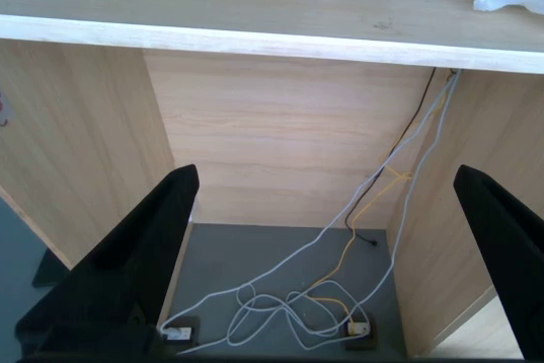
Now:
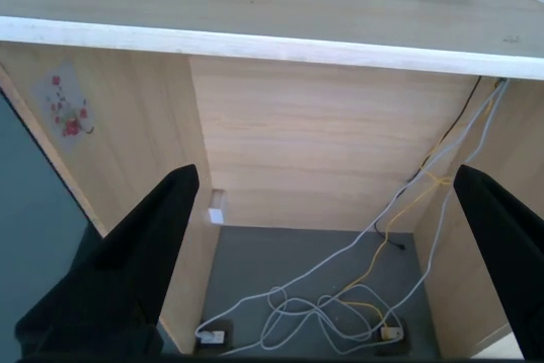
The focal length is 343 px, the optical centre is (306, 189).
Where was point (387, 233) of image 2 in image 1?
[354, 229]
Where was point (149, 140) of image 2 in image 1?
[90, 135]
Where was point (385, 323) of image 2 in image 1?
[351, 319]
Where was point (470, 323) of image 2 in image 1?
[430, 317]
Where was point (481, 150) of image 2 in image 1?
[437, 144]
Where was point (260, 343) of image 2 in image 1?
[226, 339]
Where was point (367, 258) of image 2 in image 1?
[337, 254]
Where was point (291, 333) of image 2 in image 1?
[257, 328]
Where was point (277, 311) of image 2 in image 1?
[244, 308]
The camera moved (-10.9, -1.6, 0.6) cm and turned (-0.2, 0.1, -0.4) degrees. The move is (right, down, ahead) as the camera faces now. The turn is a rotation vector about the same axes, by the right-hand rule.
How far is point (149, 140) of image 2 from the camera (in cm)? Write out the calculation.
Match in image 1: (90, 135)
Lens distortion: small
Corrected for the turn = (90, 135) rotated by (0.2, -0.1, 0.4) degrees = (89, 132)
Parallax in x = 89 - 149 = -60 px
Pixels from centre = 89 - 306 = -217 px
Depth = (focal length * move right - pixels from centre * move ahead) / parallax = (343 * (-10.9) - (-217) * 0.6) / (-60) = (-3738.7 - (-130.2)) / (-60) = -3608.5 / (-60) = 60.1 cm
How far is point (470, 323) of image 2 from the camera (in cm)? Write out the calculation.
Match in image 1: (430, 317)
Lens distortion: small
Corrected for the turn = (430, 317) rotated by (0.2, -0.1, 0.4) degrees = (428, 316)
Parallax in x = 428 - 470 = -42 px
Pixels from centre = 428 - 306 = 122 px
Depth = (focal length * move right - pixels from centre * move ahead) / parallax = (343 * (-10.9) - 122 * 0.6) / (-42) = (-3738.7 - 73.2) / (-42) = -3811.9 / (-42) = 90.8 cm
